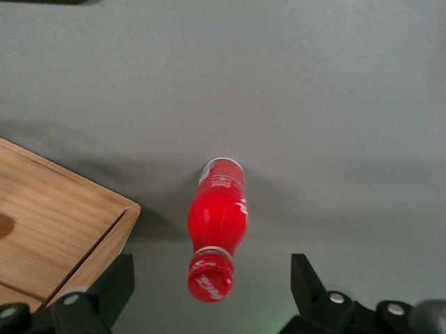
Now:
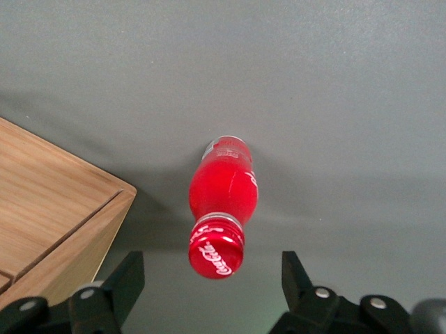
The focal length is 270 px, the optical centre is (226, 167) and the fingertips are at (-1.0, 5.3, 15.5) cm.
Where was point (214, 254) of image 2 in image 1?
[209, 284]
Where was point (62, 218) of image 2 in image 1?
[78, 242]
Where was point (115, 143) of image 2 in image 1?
[120, 166]
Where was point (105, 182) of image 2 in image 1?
[112, 202]
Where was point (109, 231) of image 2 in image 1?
[117, 247]
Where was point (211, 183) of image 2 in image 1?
[206, 215]
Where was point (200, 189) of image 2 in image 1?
[196, 220]
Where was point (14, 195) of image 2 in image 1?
[36, 224]
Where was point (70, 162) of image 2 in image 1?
[80, 185]
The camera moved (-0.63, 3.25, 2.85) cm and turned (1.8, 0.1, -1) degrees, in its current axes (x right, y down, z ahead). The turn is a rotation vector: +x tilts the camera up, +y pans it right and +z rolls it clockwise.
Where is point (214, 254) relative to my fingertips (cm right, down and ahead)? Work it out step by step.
In image 1: (209, 284)
Lens distortion: small
With the camera's turn undone = (209, 284) rotated by (-1.8, -0.1, 1) degrees = (206, 294)
Parallax in y = 294 - 254 = 40 px
Pixels from centre = 294 - 167 = 127 px
Depth = (focal length · move down - pixels from centre · move ahead) / parallax = (270 · 3.25 - 127 · 2.85) / 40 = (877.5 - 361.95) / 40 = 515.55 / 40 = 12.9 cm
Right of the camera = (x - centre x) · depth / focal length = (214 - 226) · 12.9 / 270 = -0.6 cm
Down from the camera = (y - centre y) · depth / focal length = (254 - 167) · 12.9 / 270 = 4.2 cm
Offset = (right, down, depth) - fingertips = (-0.6, 4.2, 12.9) - (-1.0, 5.3, 15.5) = (0.4, -1.1, -2.6) cm
Between the fingers? maybe
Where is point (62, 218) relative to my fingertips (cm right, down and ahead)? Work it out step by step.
In image 1: (78, 242)
Lens distortion: small
With the camera's turn undone = (78, 242) rotated by (-1.8, -0.1, 1) degrees = (75, 249)
Parallax in y = 249 - 218 = 31 px
Pixels from centre = 249 - 167 = 82 px
Depth = (focal length · move down - pixels from centre · move ahead) / parallax = (270 · 3.25 - 82 · 2.85) / 31 = (877.5 - 233.7) / 31 = 643.8 / 31 = 20.8 cm
Right of the camera ≈ -12.8 cm
Down from the camera ≈ 4.0 cm
Offset = (right, down, depth) - fingertips = (-12.8, 4.0, 20.8) - (-1.0, 5.3, 15.5) = (-11.8, -1.3, 5.3) cm
Between the fingers? no
